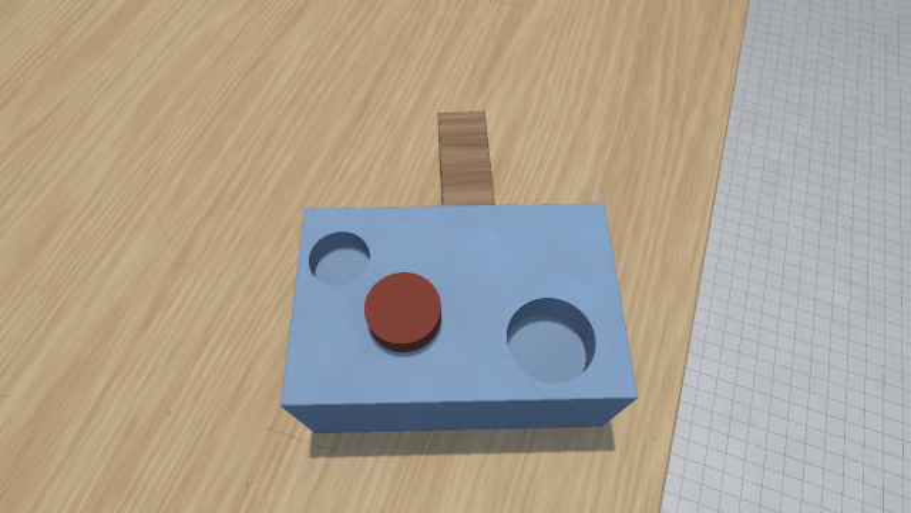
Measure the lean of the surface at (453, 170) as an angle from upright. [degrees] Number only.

90

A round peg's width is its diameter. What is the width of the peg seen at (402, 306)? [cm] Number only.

3.6

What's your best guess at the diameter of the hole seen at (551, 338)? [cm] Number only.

4.3

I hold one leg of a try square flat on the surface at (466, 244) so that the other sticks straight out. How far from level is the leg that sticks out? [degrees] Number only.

90

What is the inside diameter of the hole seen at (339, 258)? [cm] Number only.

3.1

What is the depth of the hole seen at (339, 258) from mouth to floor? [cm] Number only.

1.6

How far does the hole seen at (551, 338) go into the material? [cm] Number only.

2.3

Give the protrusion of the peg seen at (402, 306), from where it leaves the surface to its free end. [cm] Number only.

1.3

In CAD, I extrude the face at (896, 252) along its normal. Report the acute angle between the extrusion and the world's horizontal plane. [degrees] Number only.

90

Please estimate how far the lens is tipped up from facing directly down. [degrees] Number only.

27

